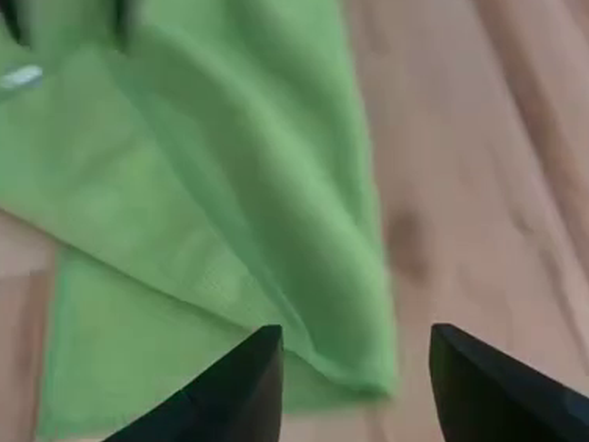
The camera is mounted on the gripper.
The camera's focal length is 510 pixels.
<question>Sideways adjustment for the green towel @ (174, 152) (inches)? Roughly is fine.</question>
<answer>3 in left.</answer>
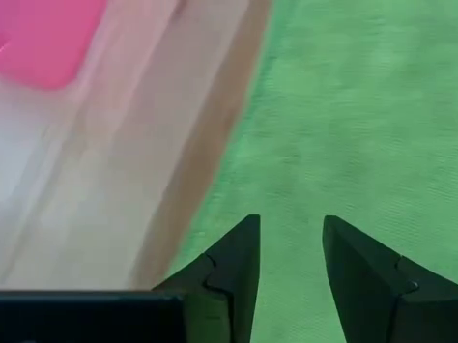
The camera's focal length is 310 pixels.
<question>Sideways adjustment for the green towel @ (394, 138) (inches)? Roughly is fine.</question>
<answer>2 in right.</answer>
